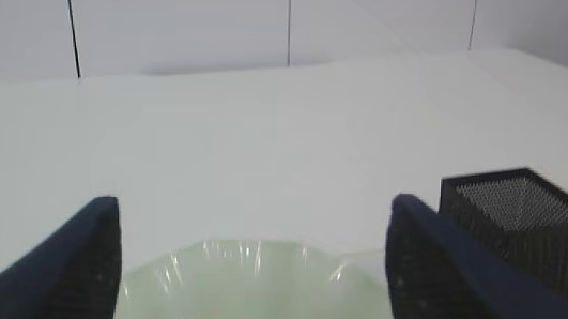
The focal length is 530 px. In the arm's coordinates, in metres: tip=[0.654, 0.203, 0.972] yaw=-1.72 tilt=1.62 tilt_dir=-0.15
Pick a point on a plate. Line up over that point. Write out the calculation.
Plate: at (273, 304)
Where the gripper would land: below the image
Error right in the image ≈ 0.026 m
Error up in the image ≈ 0.213 m
Image right, in the arm's axes = (cos(yaw), sin(yaw)) = (cos(-1.72), sin(-1.72)) = (-0.149, -0.989)
Image up, in the arm's axes = (-sin(yaw), cos(yaw)) = (0.989, -0.149)
Move = error right × image right + error up × image up = 0.026 × (-0.149, -0.989) + 0.213 × (0.989, -0.149) = (0.207, -0.057) m
New position = tip + move = (0.654, 0.203) + (0.207, -0.057) = (0.861, 0.146) m
Length of the move = √(0.207² + (-0.057)²) = 0.215 m
Already lined up (within 0.02 m)? 0.215 ≥ 0.02, so no
